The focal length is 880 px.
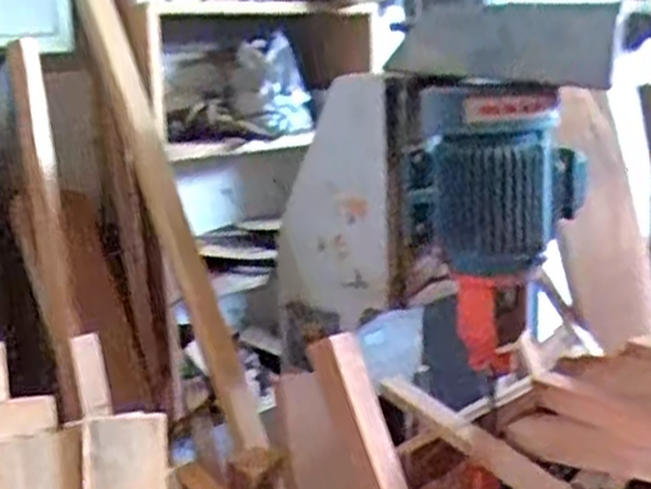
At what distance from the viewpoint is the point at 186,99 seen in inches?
73.13

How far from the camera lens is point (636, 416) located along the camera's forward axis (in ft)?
3.955

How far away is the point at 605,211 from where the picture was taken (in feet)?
7.819

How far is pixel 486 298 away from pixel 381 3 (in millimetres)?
781

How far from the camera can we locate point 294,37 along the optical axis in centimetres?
187.2

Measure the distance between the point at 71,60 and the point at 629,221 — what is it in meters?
1.553

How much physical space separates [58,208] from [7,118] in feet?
0.563

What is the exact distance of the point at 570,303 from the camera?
2.338 meters

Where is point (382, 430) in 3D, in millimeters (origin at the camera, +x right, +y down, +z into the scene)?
(71, 233, 1112)

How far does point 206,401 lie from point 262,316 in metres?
0.226

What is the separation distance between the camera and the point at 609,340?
7.823ft

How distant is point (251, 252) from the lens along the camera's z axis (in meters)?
1.674

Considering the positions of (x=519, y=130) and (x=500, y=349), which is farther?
(x=500, y=349)

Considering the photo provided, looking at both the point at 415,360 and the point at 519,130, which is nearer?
the point at 519,130

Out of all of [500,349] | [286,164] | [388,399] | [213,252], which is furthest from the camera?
[286,164]

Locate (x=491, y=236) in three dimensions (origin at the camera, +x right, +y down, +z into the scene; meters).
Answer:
(0.227, -0.011, 1.223)

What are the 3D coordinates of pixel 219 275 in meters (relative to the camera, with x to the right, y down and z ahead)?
(-0.193, 0.056, 1.610)

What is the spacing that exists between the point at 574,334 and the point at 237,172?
1.045 metres

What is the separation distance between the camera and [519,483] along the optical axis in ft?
4.011

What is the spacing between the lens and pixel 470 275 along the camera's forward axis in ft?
4.057

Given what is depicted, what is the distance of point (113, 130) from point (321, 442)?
59.9 centimetres

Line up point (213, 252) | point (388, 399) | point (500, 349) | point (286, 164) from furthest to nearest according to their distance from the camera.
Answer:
point (286, 164) → point (213, 252) → point (388, 399) → point (500, 349)

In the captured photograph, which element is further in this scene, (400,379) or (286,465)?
(400,379)
